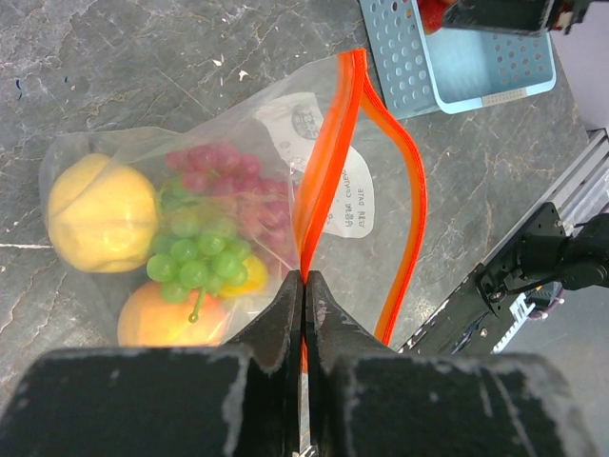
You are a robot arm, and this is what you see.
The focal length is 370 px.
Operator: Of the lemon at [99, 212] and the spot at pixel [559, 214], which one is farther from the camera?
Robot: That's the spot at pixel [559, 214].
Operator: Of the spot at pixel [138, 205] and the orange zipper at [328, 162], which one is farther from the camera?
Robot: That's the spot at pixel [138, 205].
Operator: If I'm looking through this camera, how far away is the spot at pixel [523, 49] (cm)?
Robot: It's roughly 46.1 cm from the lens.
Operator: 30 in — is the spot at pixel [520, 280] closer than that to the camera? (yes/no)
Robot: yes
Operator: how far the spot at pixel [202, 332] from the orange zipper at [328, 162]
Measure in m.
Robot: My estimate is 0.185 m.
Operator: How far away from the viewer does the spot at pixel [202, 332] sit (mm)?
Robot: 265 mm from the camera.
